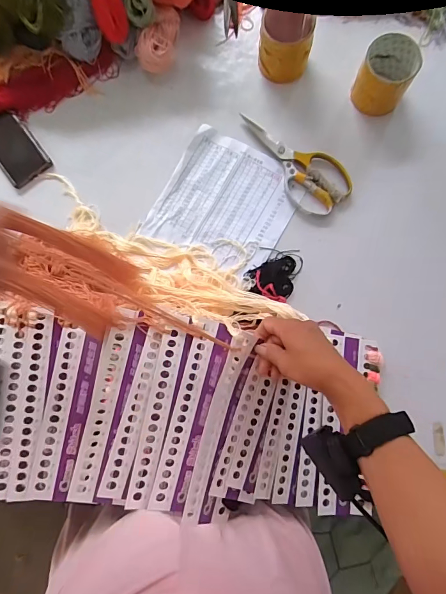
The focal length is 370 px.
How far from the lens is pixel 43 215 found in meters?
0.61

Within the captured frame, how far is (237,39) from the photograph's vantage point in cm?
64.6

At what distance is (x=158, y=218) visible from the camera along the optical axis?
60.3cm

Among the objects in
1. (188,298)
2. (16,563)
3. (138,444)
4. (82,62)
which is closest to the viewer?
(138,444)

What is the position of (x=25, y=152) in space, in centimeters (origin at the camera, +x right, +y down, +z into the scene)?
(-33.5, -24.5, 62.2)

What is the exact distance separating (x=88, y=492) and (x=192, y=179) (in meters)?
0.48

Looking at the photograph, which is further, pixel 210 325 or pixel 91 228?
pixel 91 228

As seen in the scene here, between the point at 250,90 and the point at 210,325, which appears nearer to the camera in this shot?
the point at 210,325

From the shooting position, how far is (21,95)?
0.62 metres

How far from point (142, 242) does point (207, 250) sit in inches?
4.25

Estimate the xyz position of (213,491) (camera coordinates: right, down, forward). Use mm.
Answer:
(-11, 241, 454)

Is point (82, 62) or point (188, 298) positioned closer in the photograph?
point (188, 298)

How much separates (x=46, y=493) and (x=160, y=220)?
413mm

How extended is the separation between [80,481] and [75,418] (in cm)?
7.5

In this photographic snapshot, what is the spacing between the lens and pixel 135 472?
0.45m

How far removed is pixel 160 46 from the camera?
1.935 feet

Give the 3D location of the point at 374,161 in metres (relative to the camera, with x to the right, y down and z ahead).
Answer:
(0.243, -0.218, 0.591)

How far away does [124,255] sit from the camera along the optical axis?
59.0cm

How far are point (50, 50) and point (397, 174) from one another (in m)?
0.61

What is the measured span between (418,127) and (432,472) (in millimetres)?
526

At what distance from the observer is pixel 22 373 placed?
0.48m

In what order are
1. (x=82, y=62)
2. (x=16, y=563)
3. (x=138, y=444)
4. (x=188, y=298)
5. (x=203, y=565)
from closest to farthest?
(x=203, y=565)
(x=138, y=444)
(x=188, y=298)
(x=82, y=62)
(x=16, y=563)

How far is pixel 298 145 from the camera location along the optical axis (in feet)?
2.00
